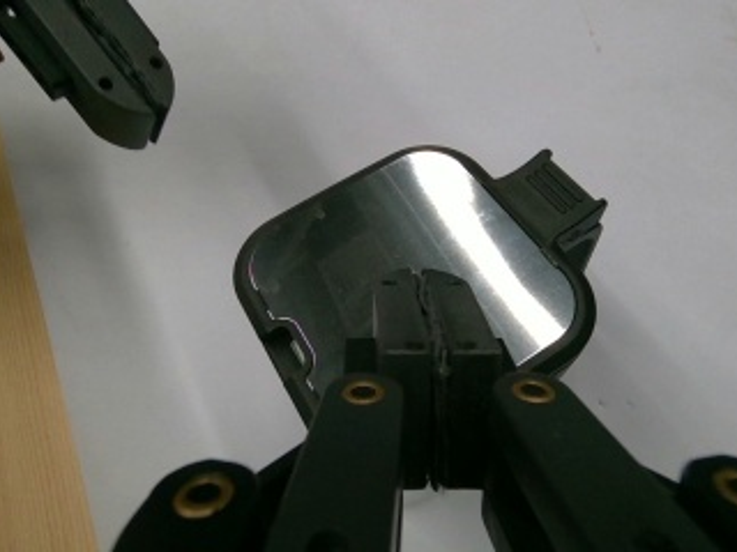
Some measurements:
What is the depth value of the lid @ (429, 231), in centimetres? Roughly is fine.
13 cm
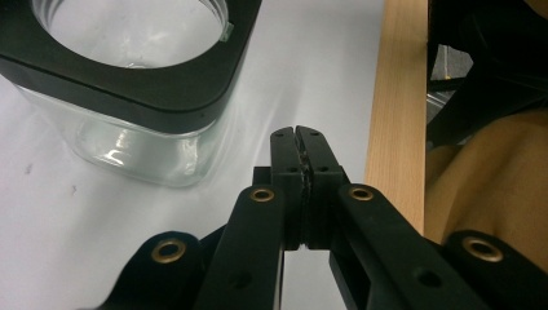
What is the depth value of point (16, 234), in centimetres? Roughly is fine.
12 cm
